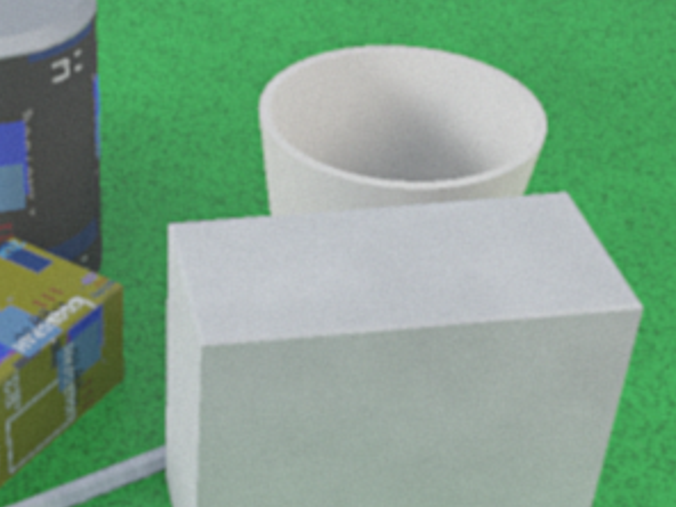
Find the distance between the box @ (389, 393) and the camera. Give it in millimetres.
379 millimeters
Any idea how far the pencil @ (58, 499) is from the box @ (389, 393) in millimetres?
114 millimeters
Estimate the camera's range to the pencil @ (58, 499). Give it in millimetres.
430 millimeters
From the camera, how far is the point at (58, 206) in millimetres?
486 millimeters
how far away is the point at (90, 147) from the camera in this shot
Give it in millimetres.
491 millimeters
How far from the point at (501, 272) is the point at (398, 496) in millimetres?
67 millimeters
